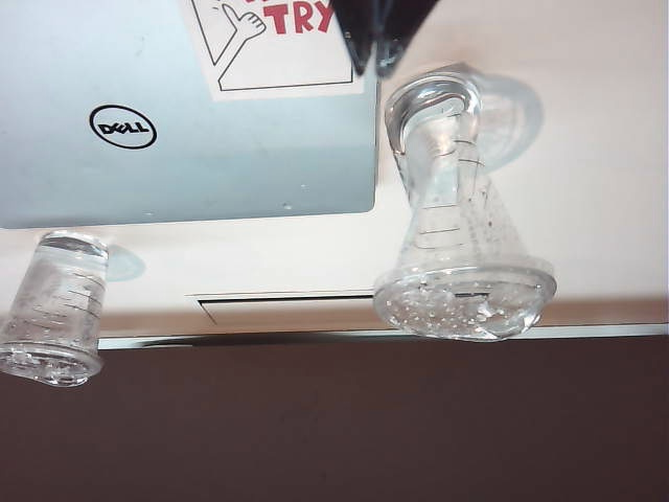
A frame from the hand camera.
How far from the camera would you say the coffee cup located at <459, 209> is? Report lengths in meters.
about 0.242 meters

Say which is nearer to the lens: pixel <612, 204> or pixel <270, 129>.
pixel <270, 129>

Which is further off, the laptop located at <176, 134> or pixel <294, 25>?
the laptop located at <176, 134>

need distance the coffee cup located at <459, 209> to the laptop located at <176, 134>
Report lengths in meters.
about 0.192 meters

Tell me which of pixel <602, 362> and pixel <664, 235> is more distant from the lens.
pixel <602, 362>

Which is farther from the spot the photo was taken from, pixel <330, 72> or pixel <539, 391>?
pixel <539, 391>

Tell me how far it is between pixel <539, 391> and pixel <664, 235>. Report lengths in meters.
about 0.285 meters

